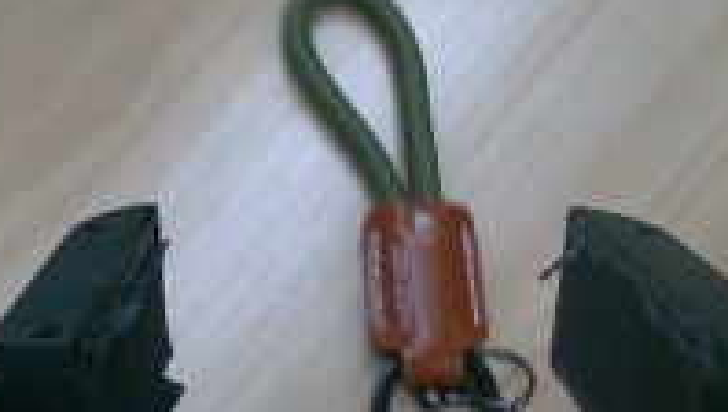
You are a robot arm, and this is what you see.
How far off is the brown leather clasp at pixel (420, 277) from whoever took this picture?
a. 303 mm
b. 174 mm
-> b
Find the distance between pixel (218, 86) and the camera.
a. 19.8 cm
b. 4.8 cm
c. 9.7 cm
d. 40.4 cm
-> a
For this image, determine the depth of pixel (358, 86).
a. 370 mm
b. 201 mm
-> b
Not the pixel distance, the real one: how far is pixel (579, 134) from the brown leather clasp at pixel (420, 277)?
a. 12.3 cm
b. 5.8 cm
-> b
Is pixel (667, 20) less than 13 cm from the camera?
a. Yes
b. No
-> b
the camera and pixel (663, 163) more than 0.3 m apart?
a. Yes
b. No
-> b
